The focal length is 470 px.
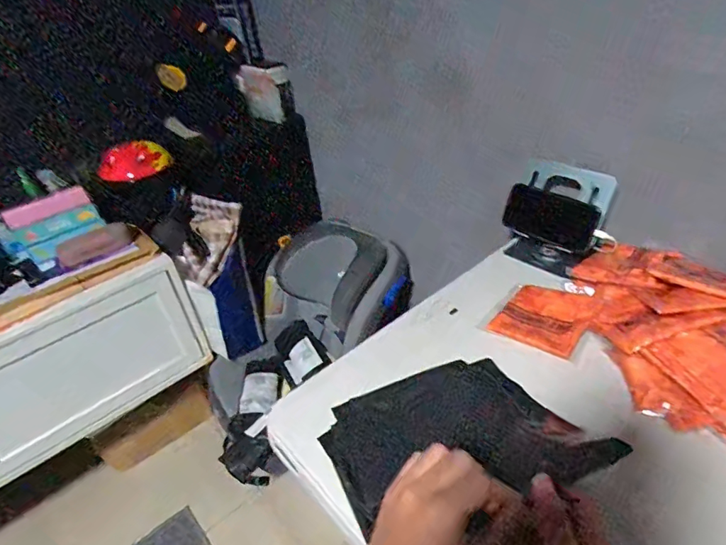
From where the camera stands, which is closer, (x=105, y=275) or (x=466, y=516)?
(x=466, y=516)

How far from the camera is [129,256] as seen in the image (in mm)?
1169

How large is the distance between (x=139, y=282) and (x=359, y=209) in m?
0.664

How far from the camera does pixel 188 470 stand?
1.606m

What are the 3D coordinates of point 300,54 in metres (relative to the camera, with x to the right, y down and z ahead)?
(-0.165, -0.572, 1.232)

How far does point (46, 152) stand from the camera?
1004mm

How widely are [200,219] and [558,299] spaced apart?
0.945m

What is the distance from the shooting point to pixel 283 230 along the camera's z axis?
1355mm

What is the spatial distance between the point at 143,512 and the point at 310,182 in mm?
1239

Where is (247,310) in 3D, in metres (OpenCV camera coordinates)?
(-0.332, 0.109, 1.343)

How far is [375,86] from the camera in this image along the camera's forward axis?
51.10 inches

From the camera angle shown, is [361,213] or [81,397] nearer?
[81,397]

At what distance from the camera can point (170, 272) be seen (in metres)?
1.199

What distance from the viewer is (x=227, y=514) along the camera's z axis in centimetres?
130.9

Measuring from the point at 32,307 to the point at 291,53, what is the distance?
0.880 meters

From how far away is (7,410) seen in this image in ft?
3.504

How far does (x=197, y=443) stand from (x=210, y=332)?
526 mm

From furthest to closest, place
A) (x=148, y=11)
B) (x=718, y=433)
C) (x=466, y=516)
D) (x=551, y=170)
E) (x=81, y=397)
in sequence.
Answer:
1. (x=81, y=397)
2. (x=148, y=11)
3. (x=551, y=170)
4. (x=718, y=433)
5. (x=466, y=516)

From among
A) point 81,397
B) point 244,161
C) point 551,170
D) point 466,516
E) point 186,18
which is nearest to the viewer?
point 466,516

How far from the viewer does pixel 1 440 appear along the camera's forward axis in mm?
1081

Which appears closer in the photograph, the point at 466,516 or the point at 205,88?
the point at 466,516

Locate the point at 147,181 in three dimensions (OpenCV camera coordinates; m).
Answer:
(-0.552, -0.233, 1.197)

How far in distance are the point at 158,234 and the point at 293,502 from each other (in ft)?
2.818
